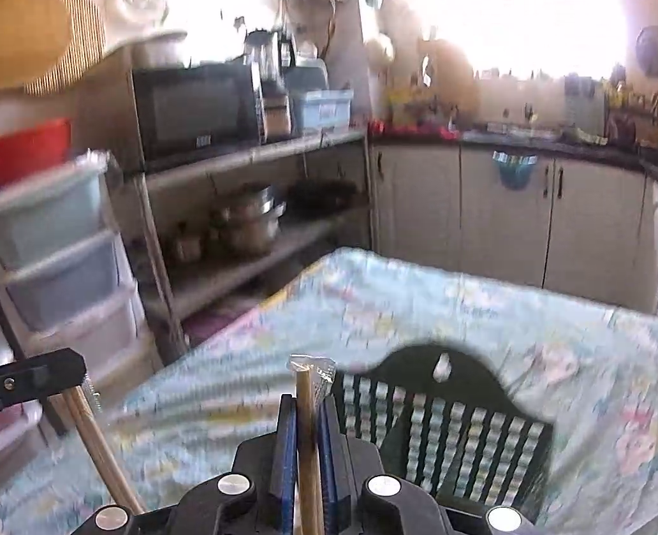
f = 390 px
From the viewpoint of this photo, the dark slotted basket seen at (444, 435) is 26.3cm away.
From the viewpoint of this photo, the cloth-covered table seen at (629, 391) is 36.7cm away.
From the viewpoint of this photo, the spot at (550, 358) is 45.2cm away.
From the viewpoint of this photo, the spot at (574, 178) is 133.7cm away.
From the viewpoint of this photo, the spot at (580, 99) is 158.9cm away.
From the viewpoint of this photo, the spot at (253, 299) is 127.0cm away.
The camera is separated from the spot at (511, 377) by 43.3cm.
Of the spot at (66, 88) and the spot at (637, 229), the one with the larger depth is the spot at (637, 229).
